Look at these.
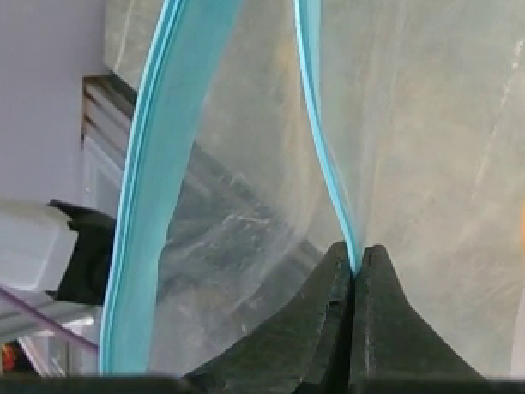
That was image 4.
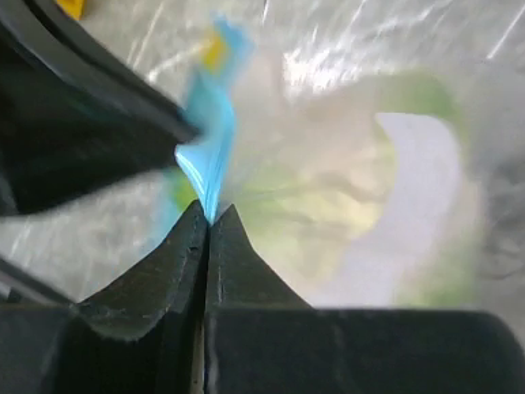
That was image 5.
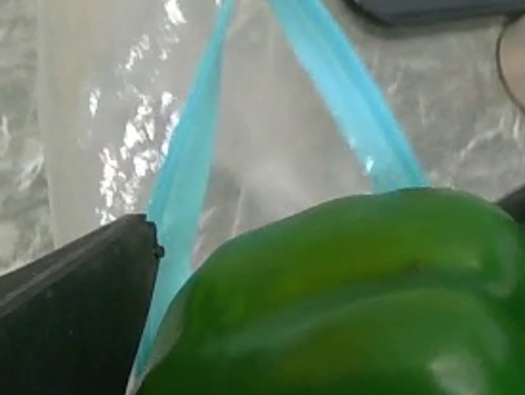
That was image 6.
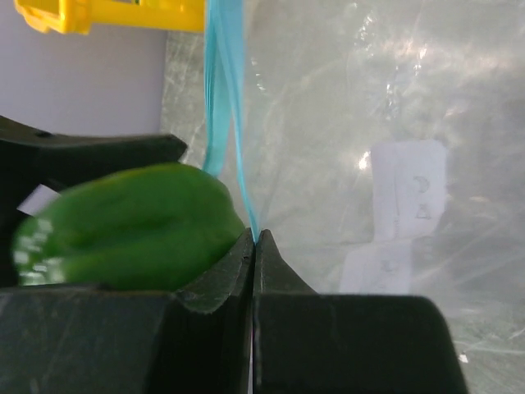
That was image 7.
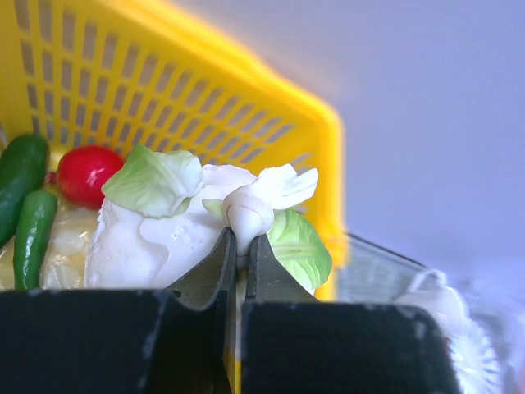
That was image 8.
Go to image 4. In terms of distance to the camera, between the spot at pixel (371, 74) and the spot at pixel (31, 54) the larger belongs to the spot at pixel (31, 54).
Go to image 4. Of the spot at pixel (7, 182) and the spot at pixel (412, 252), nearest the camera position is the spot at pixel (412, 252).
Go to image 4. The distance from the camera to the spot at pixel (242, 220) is 60.0 centimetres.
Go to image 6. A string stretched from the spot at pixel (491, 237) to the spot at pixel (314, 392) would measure 3.5 centimetres.
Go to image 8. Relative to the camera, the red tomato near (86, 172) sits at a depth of 34.2 centimetres.
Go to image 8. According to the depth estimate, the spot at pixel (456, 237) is 59.0 centimetres from the camera.
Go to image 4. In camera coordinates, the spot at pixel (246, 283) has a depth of 59.6 centimetres.
